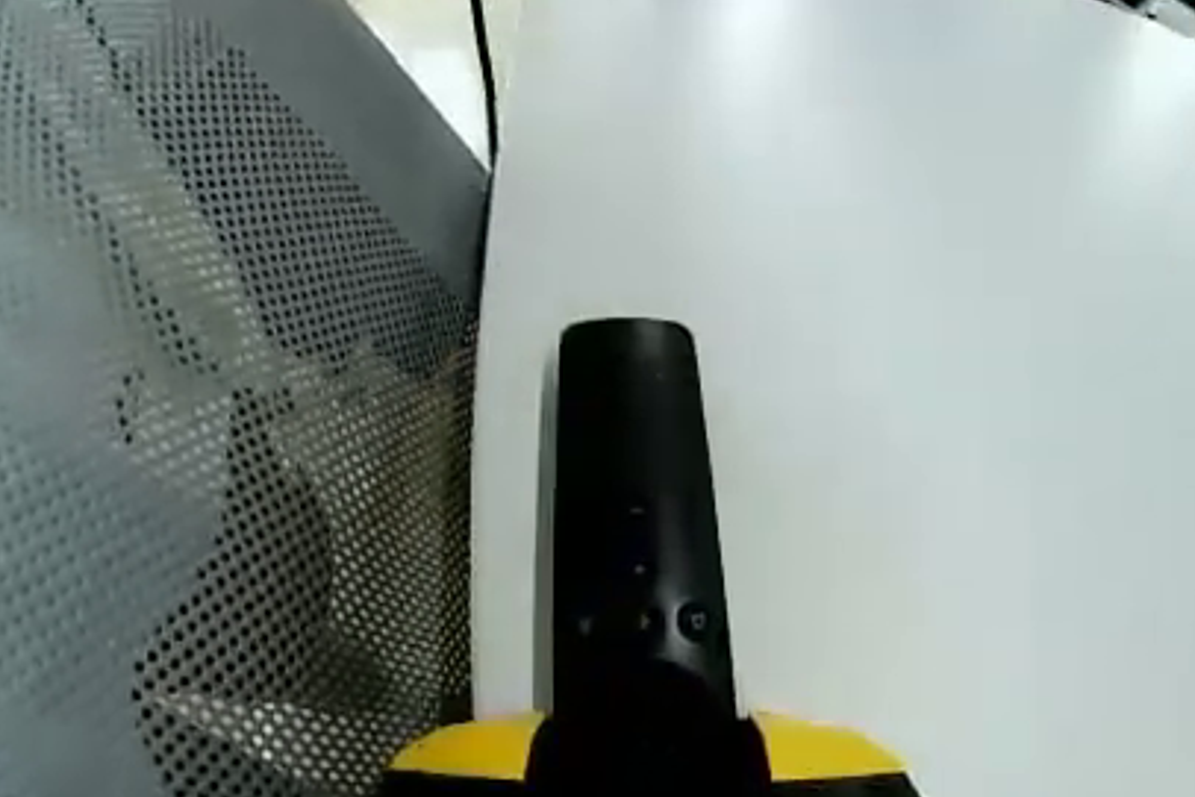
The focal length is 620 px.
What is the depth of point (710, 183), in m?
0.233
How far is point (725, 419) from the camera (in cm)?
17.2
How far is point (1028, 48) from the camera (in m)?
0.354
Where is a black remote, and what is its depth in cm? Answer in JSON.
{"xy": [657, 760], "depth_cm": 10.9}
